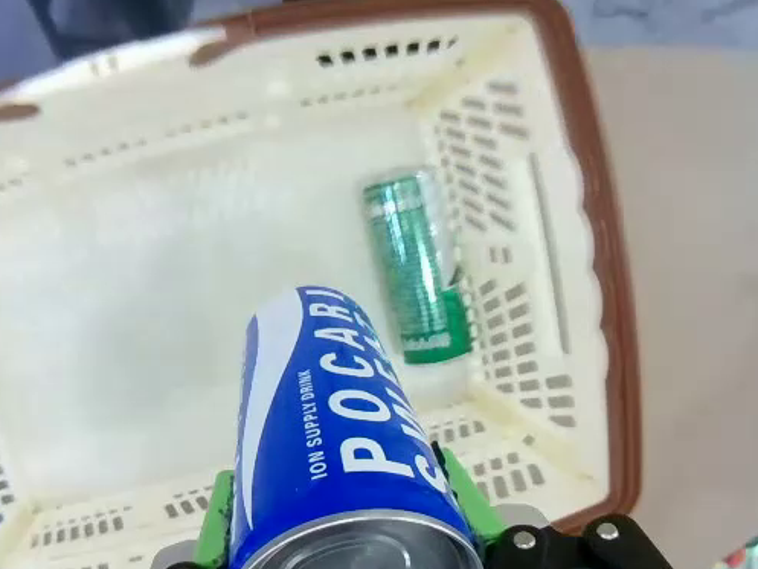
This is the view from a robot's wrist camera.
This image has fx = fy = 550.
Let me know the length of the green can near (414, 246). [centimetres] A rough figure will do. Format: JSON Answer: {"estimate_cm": 13}
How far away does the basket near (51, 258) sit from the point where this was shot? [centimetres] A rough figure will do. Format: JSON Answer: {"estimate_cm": 37}
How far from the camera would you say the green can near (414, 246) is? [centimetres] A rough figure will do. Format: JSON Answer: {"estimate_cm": 36}
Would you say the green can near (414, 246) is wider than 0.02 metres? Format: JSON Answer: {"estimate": true}
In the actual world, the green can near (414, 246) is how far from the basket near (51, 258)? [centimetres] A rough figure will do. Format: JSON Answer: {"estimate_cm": 26}
